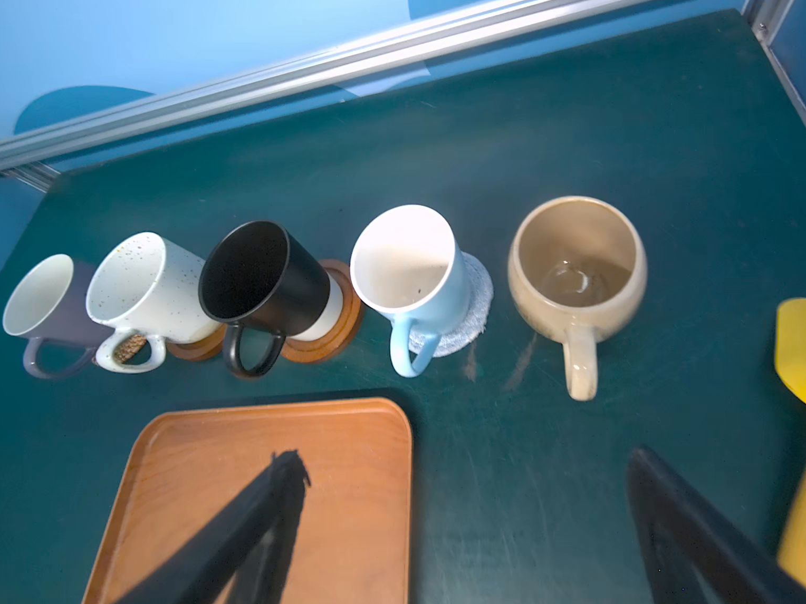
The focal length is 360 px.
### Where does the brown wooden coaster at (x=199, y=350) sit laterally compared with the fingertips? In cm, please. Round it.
Left 29 centimeters

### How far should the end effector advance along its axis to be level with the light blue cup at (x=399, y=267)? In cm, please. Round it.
~22 centimeters

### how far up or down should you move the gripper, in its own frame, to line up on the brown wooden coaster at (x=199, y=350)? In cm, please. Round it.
Down 18 centimeters

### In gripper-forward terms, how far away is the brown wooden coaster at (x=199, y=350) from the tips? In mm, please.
~263 millimeters

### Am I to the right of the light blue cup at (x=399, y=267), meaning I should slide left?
Yes

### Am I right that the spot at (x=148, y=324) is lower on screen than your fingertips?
No

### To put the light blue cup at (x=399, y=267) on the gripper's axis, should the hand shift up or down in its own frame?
Down

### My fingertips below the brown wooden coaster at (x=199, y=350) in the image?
Yes

